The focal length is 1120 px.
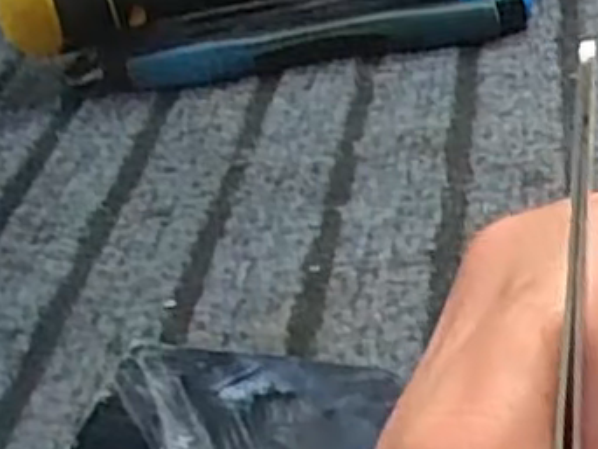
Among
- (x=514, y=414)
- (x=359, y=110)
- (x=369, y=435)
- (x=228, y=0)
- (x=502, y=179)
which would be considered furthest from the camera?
(x=228, y=0)

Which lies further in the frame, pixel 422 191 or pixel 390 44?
pixel 390 44

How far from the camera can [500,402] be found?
0.458 ft

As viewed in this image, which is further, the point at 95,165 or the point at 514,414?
the point at 95,165

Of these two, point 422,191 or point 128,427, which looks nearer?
point 128,427

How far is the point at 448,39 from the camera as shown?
0.39 metres

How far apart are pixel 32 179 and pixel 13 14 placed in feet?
0.22

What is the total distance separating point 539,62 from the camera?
37.7 centimetres

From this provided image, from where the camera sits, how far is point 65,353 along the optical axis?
30.1 cm

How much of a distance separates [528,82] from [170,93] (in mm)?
126

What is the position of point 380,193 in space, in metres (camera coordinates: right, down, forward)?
(0.024, -0.009, 0.334)

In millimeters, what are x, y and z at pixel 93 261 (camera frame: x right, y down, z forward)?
(-59, 10, 330)

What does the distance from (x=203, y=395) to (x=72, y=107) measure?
161 millimetres

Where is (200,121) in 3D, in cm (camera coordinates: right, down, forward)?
(-3.4, -3.5, 38.3)

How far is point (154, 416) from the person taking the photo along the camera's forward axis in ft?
0.90

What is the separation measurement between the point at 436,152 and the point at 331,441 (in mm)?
116

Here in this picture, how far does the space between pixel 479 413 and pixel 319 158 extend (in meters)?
0.22

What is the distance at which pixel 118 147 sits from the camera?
1.237 feet

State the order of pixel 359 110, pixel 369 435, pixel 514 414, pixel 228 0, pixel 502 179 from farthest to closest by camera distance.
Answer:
1. pixel 228 0
2. pixel 359 110
3. pixel 502 179
4. pixel 369 435
5. pixel 514 414

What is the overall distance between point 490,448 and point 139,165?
0.25m

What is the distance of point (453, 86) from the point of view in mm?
372

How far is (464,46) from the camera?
1.286ft

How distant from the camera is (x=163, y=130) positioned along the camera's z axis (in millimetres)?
382
